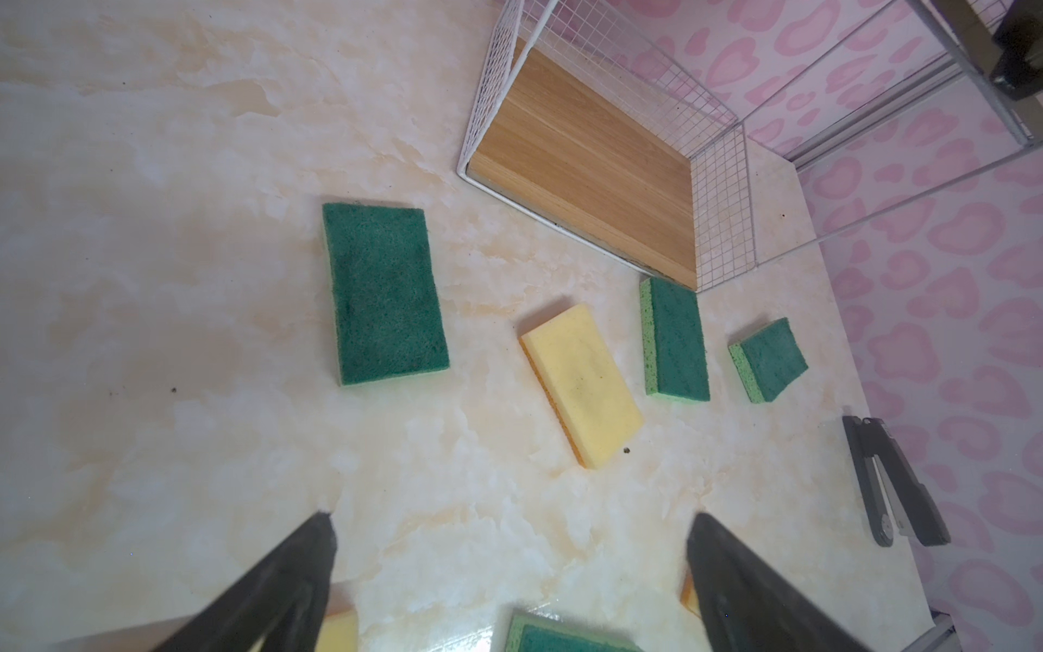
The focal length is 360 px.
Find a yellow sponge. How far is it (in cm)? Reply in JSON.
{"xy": [566, 349], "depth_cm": 30.3}
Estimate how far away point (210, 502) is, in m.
0.193
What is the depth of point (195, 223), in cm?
22.4
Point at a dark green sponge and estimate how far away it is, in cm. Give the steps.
Pixel: (671, 327)
Opposite edges: (670, 282), (678, 399)
Span in the image = √((678 - 670)² + (399 - 282)²) = 117 px
Physical span ≈ 11.7 cm
Depth = focal length × physical span / span in the image = 360 × 11.7 / 117 = 36.0 cm
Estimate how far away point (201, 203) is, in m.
0.228
